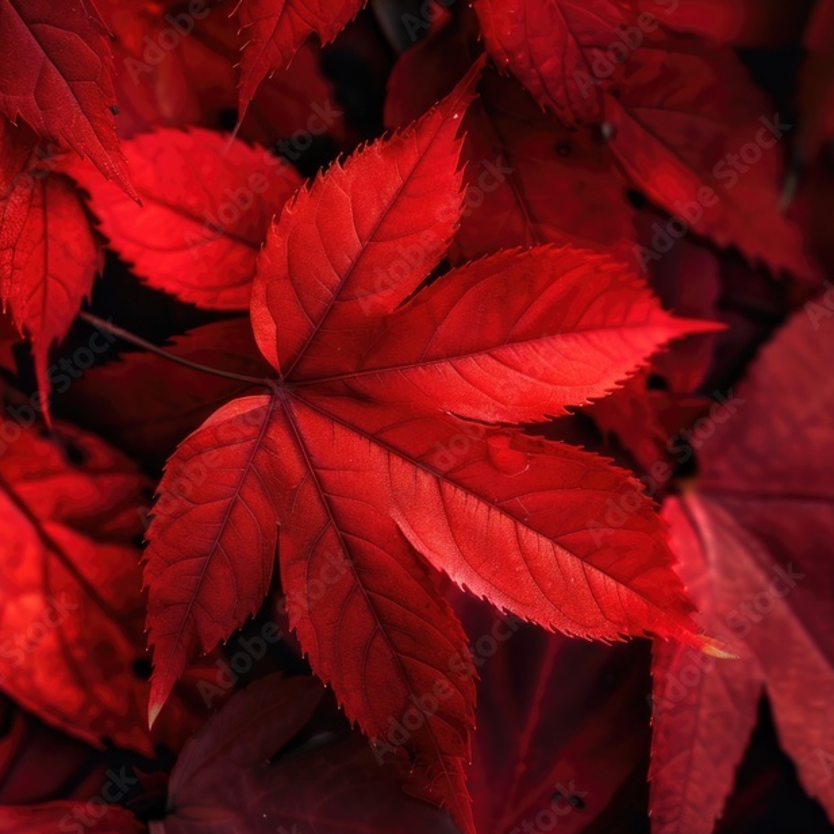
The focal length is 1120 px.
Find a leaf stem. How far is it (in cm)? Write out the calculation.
Pixel: (168, 353)
Opposite edges: (80, 315), (269, 385)
Size in pixels = sqrt((269 - 80)^2 + (385 - 315)^2) = 202 px
True size ≈ 2.5 cm
Depth = focal length * true size / size in pixels = 1120 * 2.5 / 202 = 13.9 cm
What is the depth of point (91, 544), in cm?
13.9
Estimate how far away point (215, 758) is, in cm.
14.1
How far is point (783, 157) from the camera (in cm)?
14.5
